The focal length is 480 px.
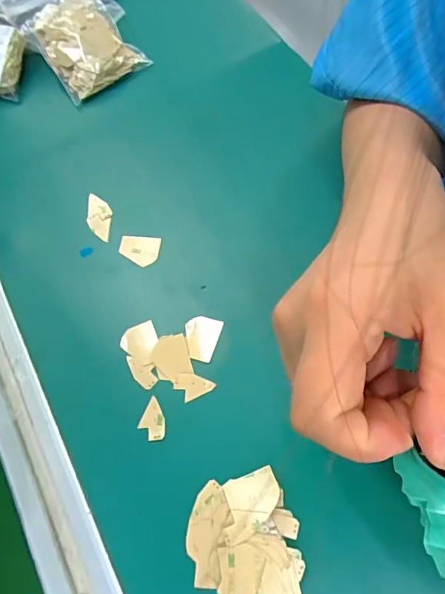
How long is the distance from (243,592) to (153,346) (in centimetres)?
14.9

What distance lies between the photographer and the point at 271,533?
0.260 meters

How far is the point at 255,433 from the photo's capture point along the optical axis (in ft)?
0.945

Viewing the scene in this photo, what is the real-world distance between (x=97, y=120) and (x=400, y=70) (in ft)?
0.850

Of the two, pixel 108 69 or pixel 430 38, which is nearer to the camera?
pixel 430 38

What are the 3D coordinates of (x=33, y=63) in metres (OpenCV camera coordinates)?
(-0.171, -0.211, 0.442)

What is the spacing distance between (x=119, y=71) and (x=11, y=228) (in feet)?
0.555

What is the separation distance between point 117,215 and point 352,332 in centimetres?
26.2

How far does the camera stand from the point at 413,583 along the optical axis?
9.59 inches

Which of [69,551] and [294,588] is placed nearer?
[294,588]

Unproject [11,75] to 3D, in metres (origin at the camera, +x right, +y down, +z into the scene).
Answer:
(-0.183, -0.194, 0.427)

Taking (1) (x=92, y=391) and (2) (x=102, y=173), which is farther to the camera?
(2) (x=102, y=173)

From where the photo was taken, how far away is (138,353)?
318 millimetres

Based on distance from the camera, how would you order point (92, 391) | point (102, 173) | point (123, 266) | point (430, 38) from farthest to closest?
point (102, 173) > point (123, 266) > point (92, 391) > point (430, 38)

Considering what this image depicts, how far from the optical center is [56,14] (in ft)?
1.404

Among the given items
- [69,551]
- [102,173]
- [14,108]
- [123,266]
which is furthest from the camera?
[14,108]

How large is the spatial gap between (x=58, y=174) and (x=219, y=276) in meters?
0.169

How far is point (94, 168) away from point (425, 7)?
0.259 m

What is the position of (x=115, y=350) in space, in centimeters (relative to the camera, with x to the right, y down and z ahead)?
(-7.1, 3.5, 32.3)

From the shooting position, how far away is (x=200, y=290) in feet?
1.104

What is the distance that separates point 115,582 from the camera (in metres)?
0.264

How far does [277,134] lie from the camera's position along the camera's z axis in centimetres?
38.9

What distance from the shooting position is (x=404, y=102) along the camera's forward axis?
0.252 metres
